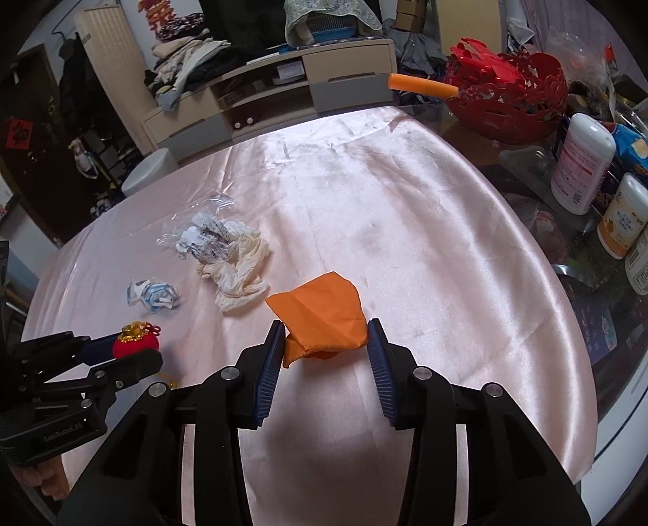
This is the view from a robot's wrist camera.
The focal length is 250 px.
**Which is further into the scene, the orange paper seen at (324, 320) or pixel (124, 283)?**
pixel (124, 283)

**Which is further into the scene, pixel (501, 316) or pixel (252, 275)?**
pixel (252, 275)

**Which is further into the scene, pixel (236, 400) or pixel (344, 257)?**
pixel (344, 257)

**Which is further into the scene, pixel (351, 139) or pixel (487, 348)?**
pixel (351, 139)

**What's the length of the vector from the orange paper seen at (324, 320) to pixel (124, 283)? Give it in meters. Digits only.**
0.271

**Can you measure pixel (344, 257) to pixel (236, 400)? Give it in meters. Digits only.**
0.136

